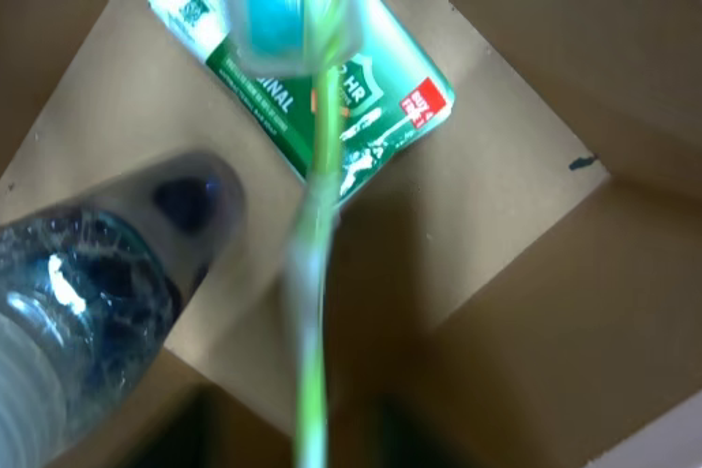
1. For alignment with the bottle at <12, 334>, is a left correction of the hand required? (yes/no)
yes
